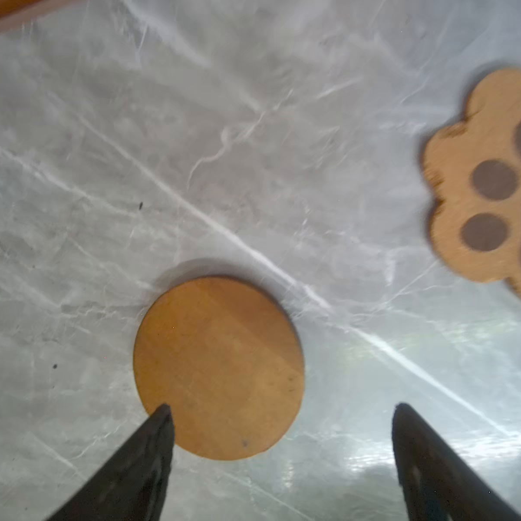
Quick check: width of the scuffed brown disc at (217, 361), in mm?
Around 108mm, I'd say.

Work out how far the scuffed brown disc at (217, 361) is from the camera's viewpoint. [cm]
Depth: 18.0cm.

